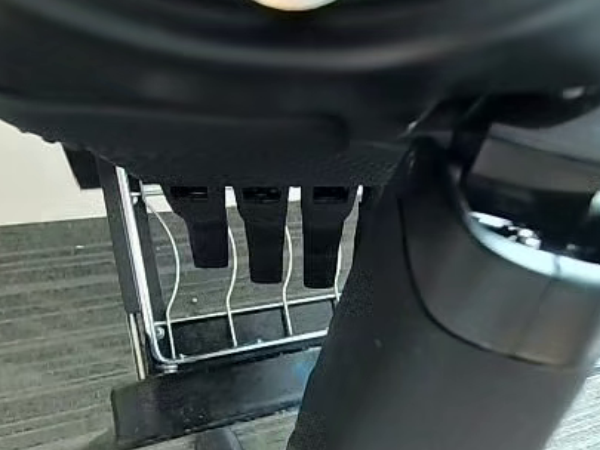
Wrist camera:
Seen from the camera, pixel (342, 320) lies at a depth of 74 mm.
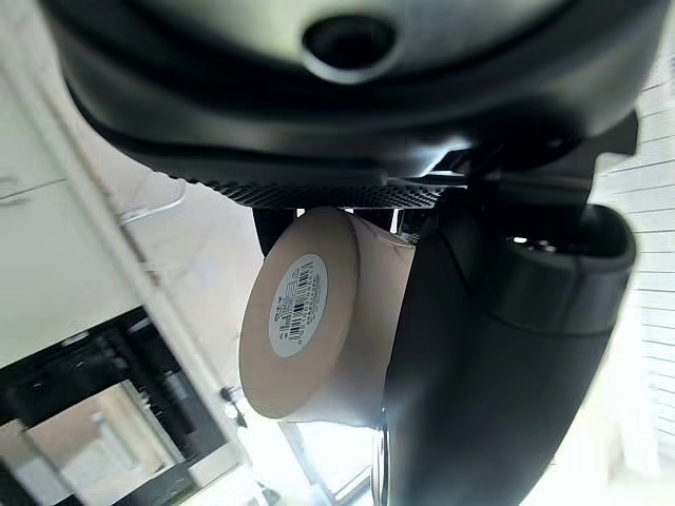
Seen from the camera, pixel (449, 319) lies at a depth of 62 mm.
